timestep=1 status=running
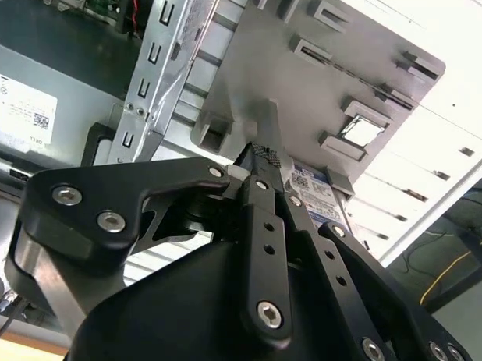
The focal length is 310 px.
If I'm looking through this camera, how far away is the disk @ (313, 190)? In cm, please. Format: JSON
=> {"estimate_cm": 34.1}
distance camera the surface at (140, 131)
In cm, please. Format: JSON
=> {"estimate_cm": 19.8}
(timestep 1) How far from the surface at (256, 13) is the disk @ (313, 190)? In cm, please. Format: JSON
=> {"estimate_cm": 19.1}
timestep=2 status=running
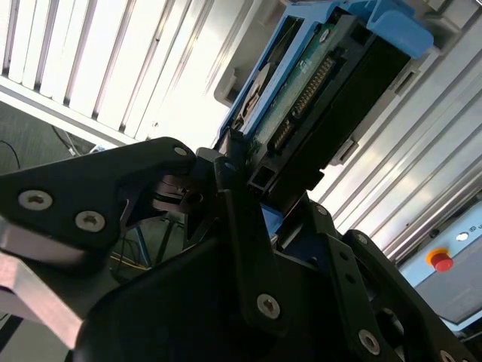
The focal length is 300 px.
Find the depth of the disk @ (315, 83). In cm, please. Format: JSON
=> {"estimate_cm": 10.4}
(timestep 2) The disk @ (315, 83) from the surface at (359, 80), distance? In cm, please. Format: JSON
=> {"estimate_cm": 1.4}
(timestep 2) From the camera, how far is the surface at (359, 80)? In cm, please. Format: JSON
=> {"estimate_cm": 9.8}
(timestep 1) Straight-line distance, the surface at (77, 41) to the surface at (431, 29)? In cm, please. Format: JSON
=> {"estimate_cm": 33.5}
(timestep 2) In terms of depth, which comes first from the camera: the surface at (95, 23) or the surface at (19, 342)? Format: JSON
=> {"estimate": "surface at (95, 23)"}
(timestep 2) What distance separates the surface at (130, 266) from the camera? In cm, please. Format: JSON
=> {"estimate_cm": 168.7}
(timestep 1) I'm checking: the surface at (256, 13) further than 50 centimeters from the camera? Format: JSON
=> {"estimate": false}
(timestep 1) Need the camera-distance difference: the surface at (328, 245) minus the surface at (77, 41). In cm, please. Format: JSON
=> {"estimate_cm": -14.1}
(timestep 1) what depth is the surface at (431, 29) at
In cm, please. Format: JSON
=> {"estimate_cm": 31.4}
